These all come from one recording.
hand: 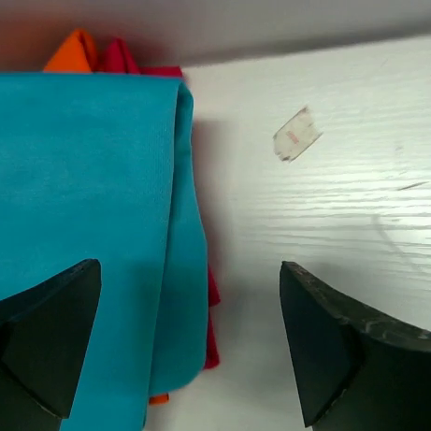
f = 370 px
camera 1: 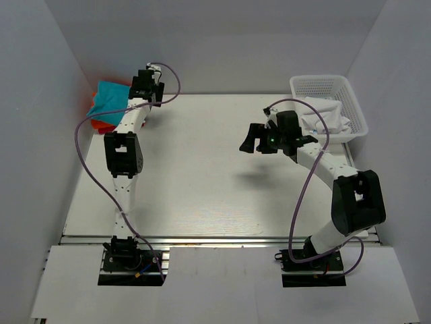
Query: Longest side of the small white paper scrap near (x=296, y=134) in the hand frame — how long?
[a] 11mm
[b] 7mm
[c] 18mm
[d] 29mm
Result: d
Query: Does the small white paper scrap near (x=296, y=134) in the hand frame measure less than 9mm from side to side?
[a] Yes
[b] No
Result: b
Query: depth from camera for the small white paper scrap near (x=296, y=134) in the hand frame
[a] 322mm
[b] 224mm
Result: b
